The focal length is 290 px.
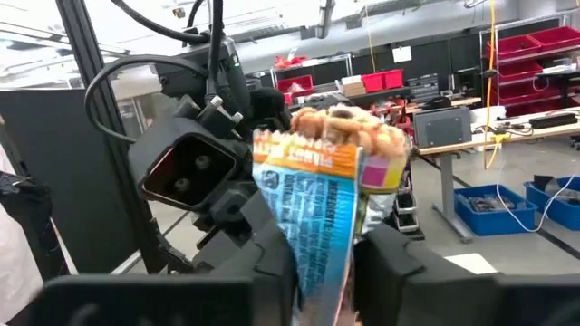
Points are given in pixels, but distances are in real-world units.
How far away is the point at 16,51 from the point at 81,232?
2835 mm

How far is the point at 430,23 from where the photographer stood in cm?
452.5

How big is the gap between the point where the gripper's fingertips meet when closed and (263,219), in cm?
5.4

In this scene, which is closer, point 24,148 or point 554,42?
point 24,148

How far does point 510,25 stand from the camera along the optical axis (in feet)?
14.415

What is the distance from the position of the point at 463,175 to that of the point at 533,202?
910 millimetres

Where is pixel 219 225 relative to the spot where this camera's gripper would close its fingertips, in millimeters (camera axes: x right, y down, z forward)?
(-54, 18, 70)

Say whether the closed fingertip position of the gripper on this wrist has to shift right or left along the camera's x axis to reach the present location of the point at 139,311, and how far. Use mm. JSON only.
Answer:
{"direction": "left", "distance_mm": 29}

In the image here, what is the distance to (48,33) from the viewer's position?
334.0 cm

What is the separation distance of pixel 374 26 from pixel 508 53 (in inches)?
76.86

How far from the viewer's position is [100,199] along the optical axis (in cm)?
268.5

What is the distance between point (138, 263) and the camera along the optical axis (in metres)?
2.871

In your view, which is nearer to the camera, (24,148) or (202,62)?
(202,62)

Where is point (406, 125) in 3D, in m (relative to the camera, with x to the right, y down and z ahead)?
(0.840, -0.289, 2.133)

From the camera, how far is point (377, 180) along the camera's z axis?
70mm

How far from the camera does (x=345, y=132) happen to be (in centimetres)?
6.9

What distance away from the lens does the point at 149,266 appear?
2.026 feet

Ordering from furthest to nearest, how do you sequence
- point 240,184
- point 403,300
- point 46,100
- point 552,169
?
point 552,169 > point 46,100 > point 240,184 > point 403,300

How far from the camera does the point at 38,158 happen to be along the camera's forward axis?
219.2 centimetres

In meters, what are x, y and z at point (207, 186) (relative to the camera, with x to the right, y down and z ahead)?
(-0.052, 0.014, 0.183)

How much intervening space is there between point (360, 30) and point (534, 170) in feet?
10.165

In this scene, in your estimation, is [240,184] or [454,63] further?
[454,63]

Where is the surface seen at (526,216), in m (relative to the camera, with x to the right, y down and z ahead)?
(1.811, 0.398, 2.230)

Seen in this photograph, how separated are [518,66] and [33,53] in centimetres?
664.9

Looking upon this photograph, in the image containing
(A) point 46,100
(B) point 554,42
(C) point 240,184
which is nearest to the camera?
(C) point 240,184

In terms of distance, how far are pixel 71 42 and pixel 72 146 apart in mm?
2469

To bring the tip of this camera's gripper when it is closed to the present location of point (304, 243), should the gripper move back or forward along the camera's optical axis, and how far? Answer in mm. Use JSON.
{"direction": "back", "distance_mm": 37}
